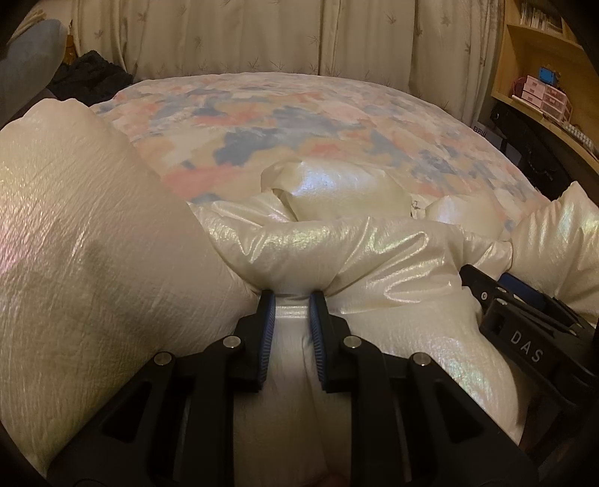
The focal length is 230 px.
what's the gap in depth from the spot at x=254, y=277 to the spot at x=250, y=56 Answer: 33.3in
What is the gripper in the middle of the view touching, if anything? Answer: It is touching a shiny, puffy off-white item, with a bit of it between the jaws.
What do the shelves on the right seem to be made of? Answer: Light brown wood
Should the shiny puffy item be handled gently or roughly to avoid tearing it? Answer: Gently
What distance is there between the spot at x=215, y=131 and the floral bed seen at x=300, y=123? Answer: 5.8in
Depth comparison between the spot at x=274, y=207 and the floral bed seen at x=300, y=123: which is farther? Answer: the floral bed seen at x=300, y=123
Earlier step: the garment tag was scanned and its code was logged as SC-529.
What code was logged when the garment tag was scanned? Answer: The code logged from the garment tag was SC-529.
